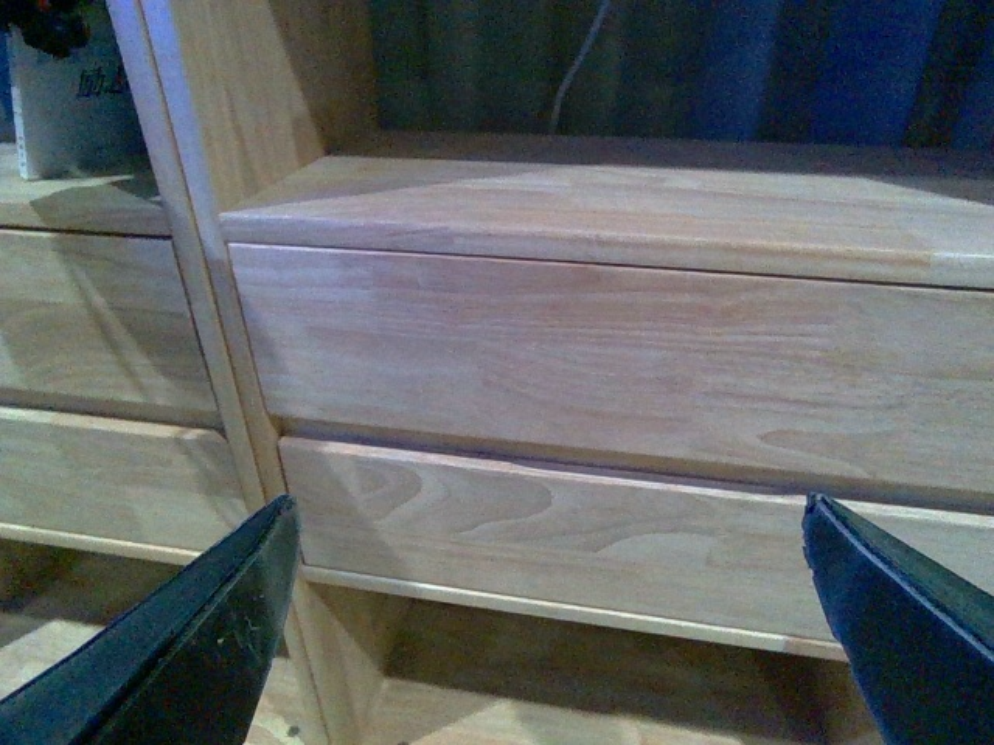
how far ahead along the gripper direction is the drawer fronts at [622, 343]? About 25.5 cm
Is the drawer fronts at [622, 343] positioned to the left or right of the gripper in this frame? Right
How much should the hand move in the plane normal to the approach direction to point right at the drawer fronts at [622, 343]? Right 6.5 cm, down 9.7 cm
